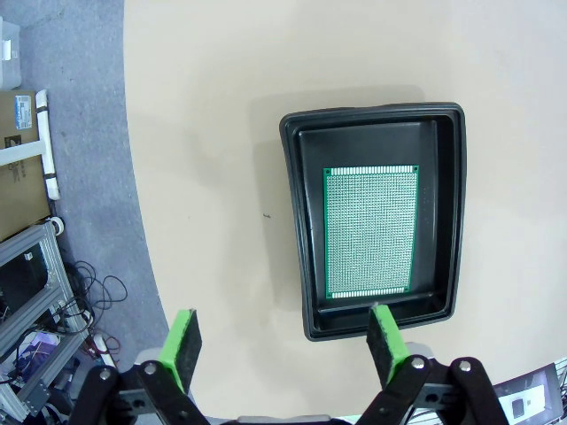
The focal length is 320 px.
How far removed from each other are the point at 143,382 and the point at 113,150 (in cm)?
120.5

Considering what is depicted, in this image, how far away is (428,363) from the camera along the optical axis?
0.332 feet

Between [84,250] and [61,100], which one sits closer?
[61,100]

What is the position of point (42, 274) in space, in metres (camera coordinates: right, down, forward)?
(-1.024, 0.246, 1.068)

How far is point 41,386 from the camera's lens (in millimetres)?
849

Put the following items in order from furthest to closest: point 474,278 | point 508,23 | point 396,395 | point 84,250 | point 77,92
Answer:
point 84,250
point 77,92
point 474,278
point 508,23
point 396,395

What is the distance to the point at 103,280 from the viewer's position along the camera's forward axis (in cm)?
128.1

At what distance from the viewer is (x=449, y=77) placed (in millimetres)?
221

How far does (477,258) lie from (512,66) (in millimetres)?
187

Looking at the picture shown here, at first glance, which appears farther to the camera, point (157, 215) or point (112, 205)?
point (112, 205)

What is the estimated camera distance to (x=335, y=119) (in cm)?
21.0

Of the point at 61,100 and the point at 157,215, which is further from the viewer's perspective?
the point at 61,100

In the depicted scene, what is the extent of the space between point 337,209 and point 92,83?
3.952 ft

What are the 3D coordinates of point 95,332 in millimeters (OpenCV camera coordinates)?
(-975, 597, 1376)

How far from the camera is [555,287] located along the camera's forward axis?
284mm

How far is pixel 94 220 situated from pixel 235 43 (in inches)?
48.84

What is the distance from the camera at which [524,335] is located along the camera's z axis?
0.31 m

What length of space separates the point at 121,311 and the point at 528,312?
1.52m

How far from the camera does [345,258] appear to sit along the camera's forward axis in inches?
10.69

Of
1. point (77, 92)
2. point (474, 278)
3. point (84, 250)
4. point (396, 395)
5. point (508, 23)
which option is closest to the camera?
point (396, 395)

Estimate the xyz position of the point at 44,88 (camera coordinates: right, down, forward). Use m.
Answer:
(-1.023, -0.552, 1.010)

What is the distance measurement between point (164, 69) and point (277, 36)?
9.3 cm

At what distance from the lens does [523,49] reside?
205mm
